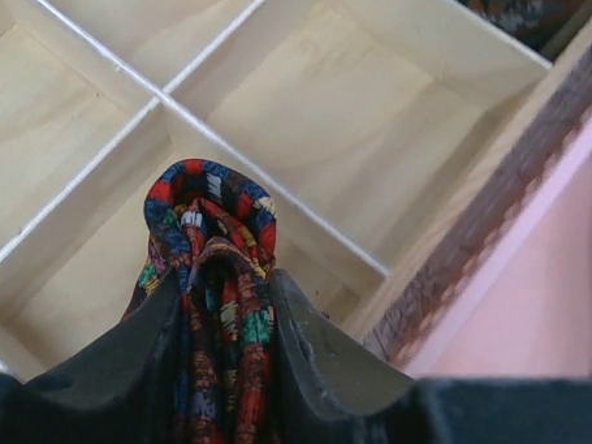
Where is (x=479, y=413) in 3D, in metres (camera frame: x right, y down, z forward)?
(0.010, 0.011, 0.034)

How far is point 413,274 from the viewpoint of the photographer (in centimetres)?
19.7

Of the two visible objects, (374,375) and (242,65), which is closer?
(374,375)

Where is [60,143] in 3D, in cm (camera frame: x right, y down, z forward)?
(-10.8, -3.6, 24.7)

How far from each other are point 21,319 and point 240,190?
5.42 inches

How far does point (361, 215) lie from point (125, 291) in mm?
106

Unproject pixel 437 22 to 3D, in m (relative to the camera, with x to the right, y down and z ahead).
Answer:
(0.059, -0.085, 0.245)

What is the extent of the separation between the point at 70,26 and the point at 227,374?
0.558ft

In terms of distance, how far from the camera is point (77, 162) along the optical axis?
9.67 inches

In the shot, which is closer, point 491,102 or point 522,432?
point 522,432

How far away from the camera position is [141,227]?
240 mm

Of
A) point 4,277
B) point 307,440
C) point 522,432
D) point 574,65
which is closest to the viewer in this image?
point 522,432

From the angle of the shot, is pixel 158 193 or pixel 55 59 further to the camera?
pixel 55 59

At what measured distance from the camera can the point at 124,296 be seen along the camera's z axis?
23.1 centimetres

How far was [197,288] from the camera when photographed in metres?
0.117

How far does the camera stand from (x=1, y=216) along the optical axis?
23.5 cm

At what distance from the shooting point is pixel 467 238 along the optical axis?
0.664 ft

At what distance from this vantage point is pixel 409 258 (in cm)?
20.1

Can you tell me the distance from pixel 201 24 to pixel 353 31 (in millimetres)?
75

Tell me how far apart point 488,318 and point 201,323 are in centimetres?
16.7

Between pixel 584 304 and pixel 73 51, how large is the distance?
0.244 metres

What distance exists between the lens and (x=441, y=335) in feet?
0.517

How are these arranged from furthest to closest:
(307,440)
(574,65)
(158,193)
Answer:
1. (574,65)
2. (158,193)
3. (307,440)
